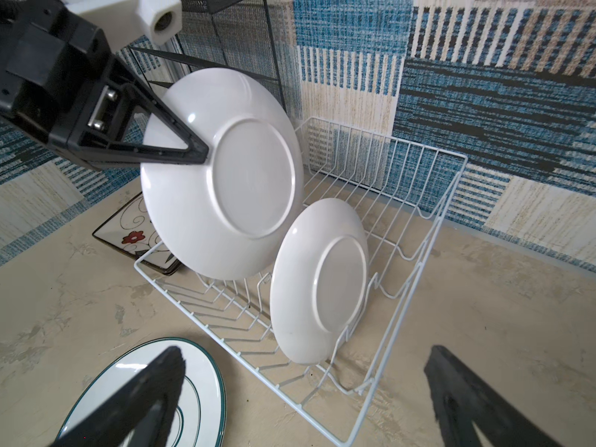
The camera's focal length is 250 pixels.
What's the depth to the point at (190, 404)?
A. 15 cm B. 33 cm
B.
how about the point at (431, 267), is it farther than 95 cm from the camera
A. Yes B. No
B.
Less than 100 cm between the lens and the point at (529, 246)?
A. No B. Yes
B.
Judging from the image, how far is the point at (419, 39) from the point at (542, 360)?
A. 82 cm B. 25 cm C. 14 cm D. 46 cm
D.
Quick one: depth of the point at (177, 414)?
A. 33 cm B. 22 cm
A.
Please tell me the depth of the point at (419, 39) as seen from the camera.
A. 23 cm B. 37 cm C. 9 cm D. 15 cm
B.
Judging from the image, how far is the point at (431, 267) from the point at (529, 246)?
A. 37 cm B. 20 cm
B.
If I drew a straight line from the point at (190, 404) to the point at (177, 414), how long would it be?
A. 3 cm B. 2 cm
B.
